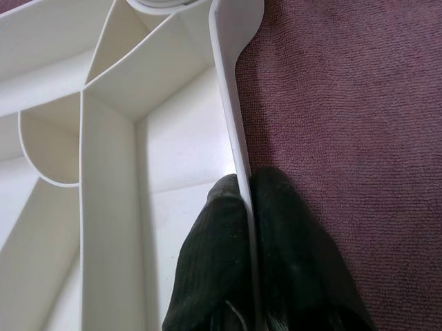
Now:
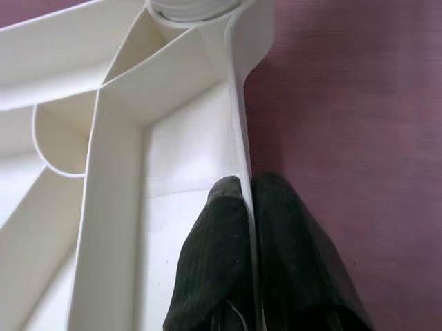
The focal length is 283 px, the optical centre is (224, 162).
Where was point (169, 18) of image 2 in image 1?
moved
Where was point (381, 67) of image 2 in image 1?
out of view
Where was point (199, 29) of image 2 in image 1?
moved
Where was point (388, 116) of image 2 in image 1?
out of view
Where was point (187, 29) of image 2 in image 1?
moved
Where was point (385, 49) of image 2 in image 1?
out of view
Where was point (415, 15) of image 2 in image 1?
out of view
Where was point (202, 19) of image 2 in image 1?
moved
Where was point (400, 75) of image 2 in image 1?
out of view
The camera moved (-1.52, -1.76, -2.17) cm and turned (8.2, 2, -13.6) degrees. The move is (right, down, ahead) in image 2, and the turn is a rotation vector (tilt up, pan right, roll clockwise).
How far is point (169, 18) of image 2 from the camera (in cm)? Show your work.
In image 1: it moved, so can't triangulate
Estimated depth ≈ 11.9 cm
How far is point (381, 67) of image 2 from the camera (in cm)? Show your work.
In image 1: out of view, so can't triangulate
Estimated depth ≈ 15.3 cm
